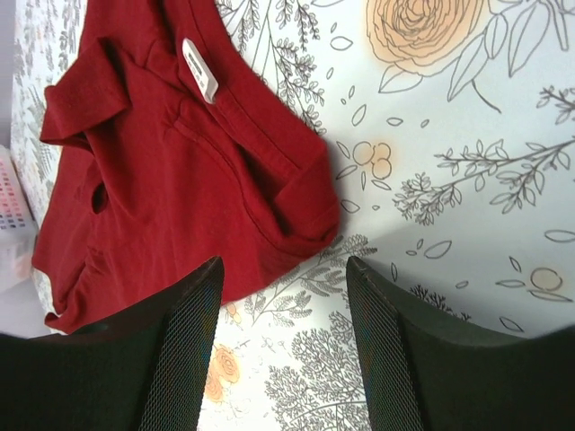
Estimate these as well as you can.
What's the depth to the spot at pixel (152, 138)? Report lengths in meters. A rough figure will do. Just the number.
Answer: 0.24
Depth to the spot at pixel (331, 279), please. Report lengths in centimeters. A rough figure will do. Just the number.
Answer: 16
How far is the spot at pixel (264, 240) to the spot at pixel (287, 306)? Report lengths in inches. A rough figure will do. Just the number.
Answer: 2
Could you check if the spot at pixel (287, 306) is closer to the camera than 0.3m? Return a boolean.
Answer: True
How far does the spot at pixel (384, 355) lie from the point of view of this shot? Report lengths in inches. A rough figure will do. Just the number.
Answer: 4
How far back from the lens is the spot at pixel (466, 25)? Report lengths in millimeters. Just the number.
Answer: 102
